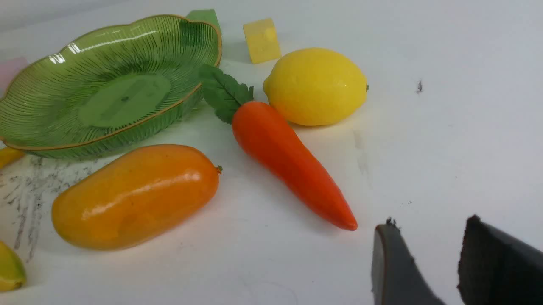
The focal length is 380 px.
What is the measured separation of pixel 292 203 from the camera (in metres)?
0.285

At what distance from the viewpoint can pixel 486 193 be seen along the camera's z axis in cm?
26.1

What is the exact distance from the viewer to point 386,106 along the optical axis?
345mm

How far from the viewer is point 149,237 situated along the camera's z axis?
27.1 cm

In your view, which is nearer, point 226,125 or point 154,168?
point 154,168

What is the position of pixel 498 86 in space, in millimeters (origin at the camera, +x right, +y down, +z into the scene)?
(191, -64, 337)

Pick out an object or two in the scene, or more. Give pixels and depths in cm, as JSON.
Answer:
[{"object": "carrot", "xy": [284, 156], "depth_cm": 27.4}]

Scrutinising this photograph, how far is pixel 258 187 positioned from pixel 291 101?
75 mm

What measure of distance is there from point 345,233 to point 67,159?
281 mm

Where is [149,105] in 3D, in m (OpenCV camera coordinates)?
(-0.140, -0.059, 0.415)

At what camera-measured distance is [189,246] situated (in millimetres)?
274

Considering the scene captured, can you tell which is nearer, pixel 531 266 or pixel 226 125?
pixel 531 266

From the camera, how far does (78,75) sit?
47.4 centimetres

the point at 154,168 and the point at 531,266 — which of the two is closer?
the point at 531,266

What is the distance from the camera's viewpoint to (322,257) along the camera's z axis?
0.249 m

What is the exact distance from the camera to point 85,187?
0.264 m

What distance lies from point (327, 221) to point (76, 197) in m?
0.171

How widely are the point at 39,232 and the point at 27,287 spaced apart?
0.167ft
